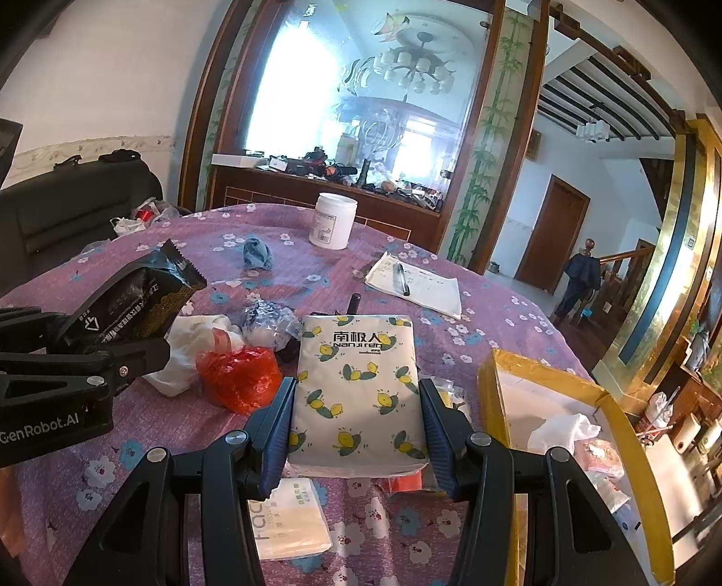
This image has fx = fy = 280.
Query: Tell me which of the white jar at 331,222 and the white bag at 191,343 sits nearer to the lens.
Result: white bag
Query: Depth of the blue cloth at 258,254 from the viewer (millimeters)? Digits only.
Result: 391
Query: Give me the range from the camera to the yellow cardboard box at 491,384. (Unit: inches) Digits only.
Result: 9.4
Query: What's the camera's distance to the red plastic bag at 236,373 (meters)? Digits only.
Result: 0.169
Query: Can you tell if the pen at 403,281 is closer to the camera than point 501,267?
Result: Yes
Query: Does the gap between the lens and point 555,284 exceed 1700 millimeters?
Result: Yes
